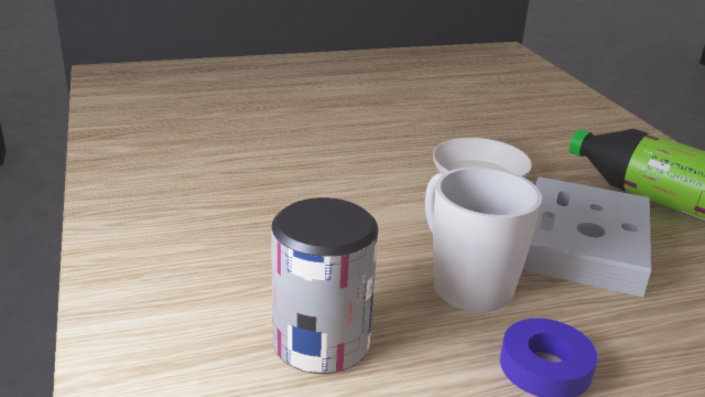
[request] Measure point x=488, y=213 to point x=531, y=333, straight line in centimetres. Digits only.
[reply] 12
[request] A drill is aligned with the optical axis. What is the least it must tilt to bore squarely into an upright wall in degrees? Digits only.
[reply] 29
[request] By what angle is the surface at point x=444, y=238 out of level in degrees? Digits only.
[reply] 86
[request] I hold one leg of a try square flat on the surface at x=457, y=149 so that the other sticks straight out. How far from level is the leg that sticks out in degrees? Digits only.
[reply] 30
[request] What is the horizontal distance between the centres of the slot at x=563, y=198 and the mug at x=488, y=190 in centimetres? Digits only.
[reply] 15
